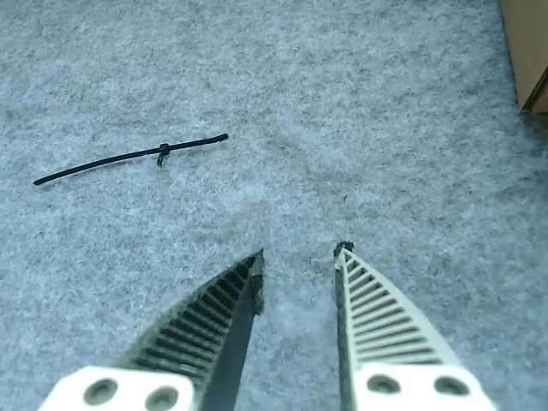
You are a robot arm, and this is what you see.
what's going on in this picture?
an open two-fingered gripper is over a grey felt-like surface with a thin black strip lying on it and the corner of a brown box-like object at the upper right.
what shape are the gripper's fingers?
tapered, like pointed wedges with ridges
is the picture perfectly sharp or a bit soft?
a bit soft and grainy
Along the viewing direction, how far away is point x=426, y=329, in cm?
approx. 9.4 cm
